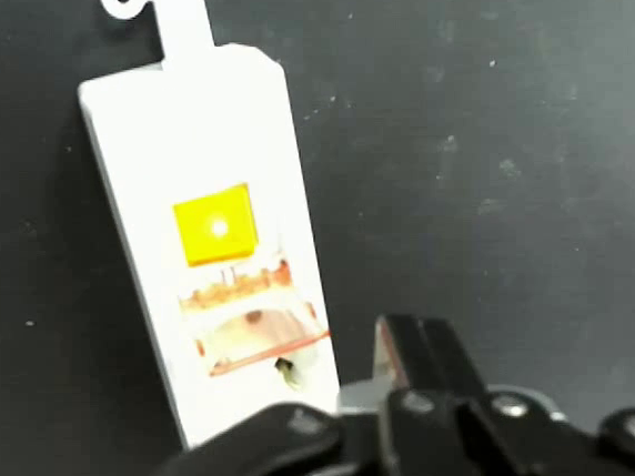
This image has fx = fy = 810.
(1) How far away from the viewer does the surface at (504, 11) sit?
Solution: About 272 millimetres
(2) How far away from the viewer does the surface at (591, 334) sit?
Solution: About 335 millimetres
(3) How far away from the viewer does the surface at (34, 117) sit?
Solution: About 228 millimetres
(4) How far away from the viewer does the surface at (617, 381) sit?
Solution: About 351 millimetres
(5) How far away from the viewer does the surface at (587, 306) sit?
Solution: About 329 millimetres
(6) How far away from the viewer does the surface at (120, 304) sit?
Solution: About 257 millimetres
